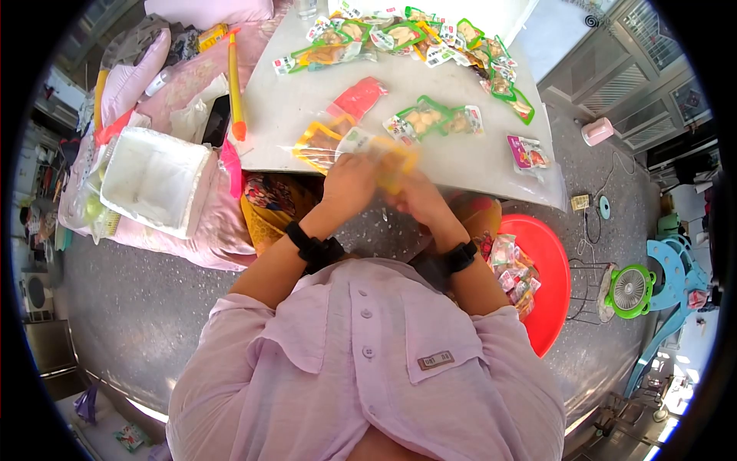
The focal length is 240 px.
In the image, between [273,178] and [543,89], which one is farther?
[543,89]

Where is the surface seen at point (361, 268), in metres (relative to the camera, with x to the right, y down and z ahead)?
(-0.012, 0.057, 0.354)

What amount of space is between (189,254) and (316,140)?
406 mm

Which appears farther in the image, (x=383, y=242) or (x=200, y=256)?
(x=383, y=242)

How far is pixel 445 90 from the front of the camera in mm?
458

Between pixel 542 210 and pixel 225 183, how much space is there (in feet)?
4.165

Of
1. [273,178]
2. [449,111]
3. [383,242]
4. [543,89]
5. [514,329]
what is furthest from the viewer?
[543,89]

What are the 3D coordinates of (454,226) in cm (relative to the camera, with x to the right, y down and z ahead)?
(12.9, -0.7, 34.3)

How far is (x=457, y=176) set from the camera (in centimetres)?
43.2

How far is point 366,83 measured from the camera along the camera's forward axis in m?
0.436

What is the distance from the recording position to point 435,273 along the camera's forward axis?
37.2 cm

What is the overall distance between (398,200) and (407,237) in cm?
52.1

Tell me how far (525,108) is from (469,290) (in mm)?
492

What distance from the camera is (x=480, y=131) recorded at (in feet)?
1.435

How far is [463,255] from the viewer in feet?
1.121

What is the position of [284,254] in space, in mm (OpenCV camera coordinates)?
(-117, 32, 310)

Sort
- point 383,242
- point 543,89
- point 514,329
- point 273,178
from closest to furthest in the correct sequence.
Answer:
point 514,329 < point 273,178 < point 383,242 < point 543,89

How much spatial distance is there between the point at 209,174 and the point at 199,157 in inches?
1.96

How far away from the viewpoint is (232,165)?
41.7 cm

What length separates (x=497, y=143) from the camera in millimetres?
435

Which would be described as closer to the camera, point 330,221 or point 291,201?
point 330,221

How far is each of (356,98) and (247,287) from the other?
0.407 metres

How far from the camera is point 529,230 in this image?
87.7 centimetres
